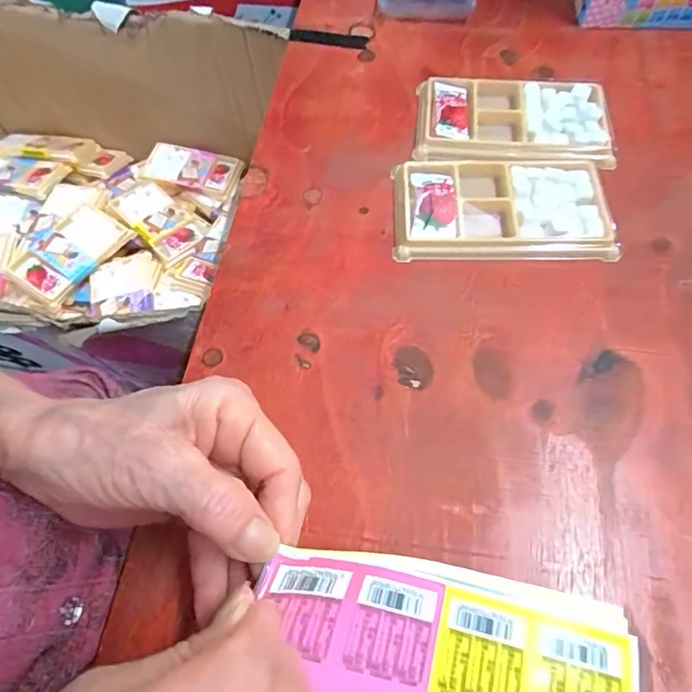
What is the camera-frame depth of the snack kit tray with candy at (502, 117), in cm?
35.2
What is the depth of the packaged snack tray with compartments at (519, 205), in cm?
31.7
